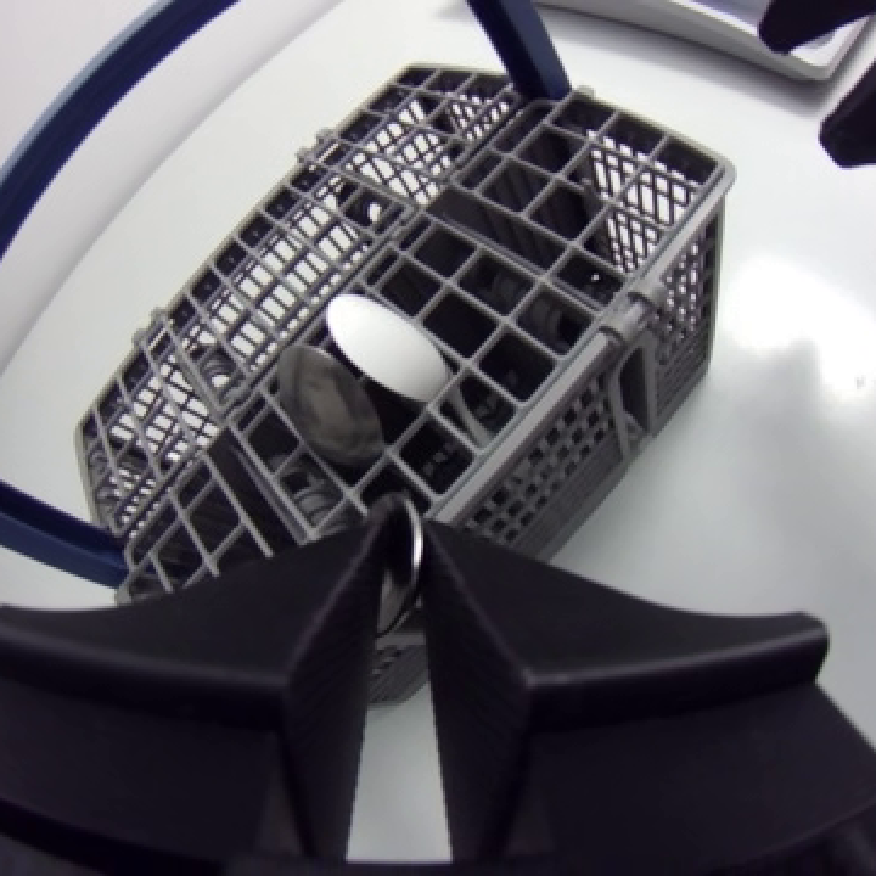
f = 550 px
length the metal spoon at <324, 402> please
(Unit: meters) 0.034
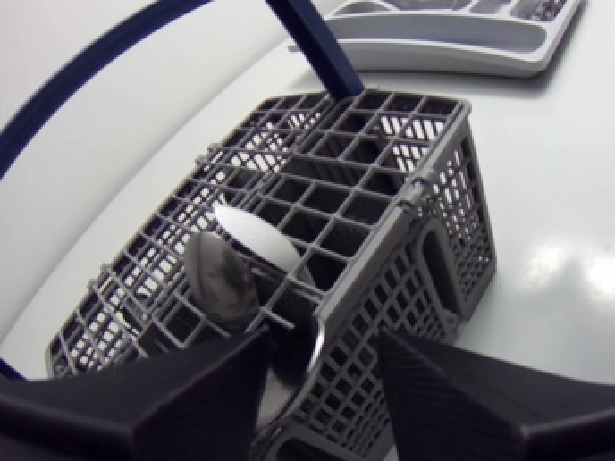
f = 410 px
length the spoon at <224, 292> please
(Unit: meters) 0.033
